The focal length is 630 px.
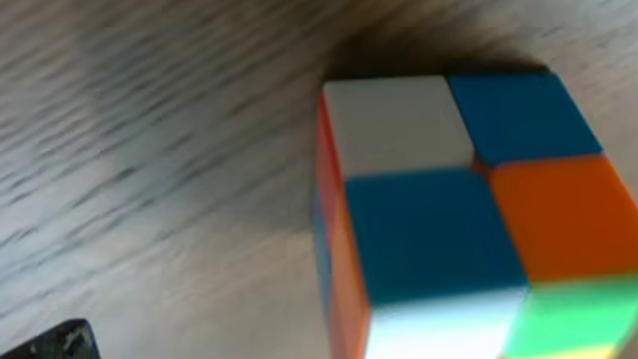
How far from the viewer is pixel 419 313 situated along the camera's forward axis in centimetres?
8.9

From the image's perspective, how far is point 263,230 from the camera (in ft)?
0.500

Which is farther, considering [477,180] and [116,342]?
[116,342]

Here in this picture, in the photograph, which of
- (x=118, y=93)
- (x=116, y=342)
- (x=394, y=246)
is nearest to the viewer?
(x=394, y=246)

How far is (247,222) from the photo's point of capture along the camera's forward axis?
14.9 cm

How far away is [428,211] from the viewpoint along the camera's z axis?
0.098 meters

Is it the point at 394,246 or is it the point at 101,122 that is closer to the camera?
the point at 394,246

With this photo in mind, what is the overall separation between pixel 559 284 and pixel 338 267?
0.121 feet

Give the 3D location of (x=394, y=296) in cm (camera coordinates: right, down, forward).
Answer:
(1.1, 1.6, 8.8)

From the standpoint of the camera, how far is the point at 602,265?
93mm

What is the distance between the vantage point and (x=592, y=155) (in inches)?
4.25

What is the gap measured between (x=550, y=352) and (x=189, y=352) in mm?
115

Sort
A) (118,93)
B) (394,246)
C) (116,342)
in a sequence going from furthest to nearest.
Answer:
(116,342)
(118,93)
(394,246)

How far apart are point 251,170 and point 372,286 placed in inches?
2.15

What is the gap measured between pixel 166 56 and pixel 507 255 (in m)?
0.067

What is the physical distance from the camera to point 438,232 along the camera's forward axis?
0.096m

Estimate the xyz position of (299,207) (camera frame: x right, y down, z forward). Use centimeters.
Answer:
(-0.4, 0.6, 14.7)

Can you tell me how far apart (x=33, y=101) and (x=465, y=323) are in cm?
8.3

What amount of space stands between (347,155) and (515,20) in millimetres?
42

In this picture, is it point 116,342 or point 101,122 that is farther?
point 116,342

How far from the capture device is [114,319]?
0.172m

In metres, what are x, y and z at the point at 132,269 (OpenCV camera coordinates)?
(-0.043, 0.021, 0.157)

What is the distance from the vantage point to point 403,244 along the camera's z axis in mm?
94
